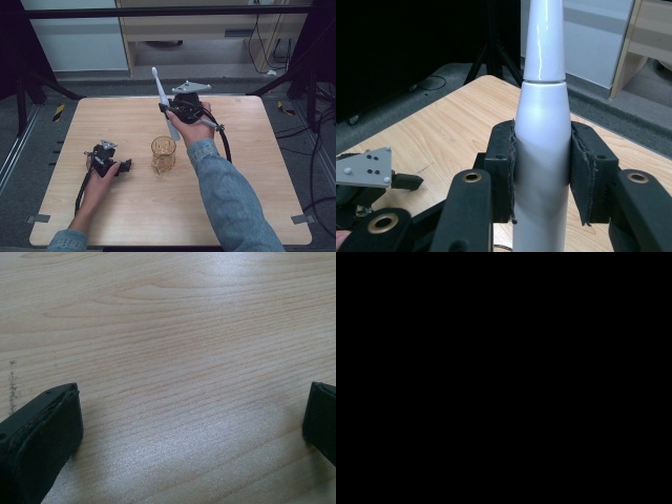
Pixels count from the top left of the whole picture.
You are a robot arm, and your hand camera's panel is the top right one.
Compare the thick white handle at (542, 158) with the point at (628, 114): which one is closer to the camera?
thick white handle at (542, 158)
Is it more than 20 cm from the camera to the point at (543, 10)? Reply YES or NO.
NO
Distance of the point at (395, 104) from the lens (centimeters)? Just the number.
159.8
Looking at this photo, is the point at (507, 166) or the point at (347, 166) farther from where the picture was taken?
point at (347, 166)
